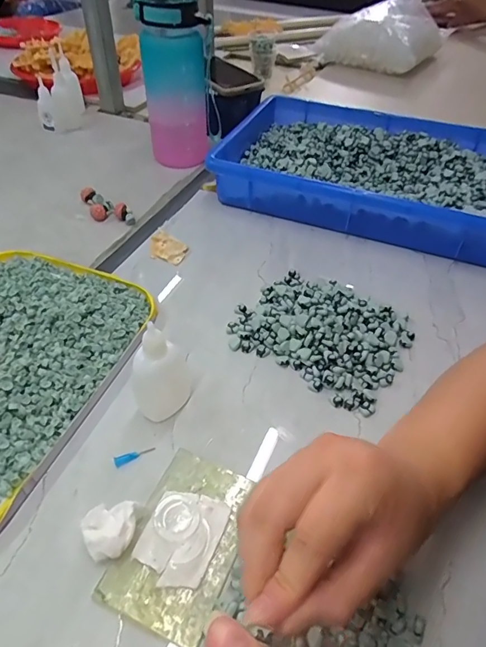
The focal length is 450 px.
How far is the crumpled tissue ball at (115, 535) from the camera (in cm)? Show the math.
Opposite edges: (80, 526), (136, 526)
True size ≈ 3.5 cm
Apparent size = 136 - 80 = 56 px
Depth = focal length * true size / apparent size = 450 * 3.5 / 56 = 28.1 cm
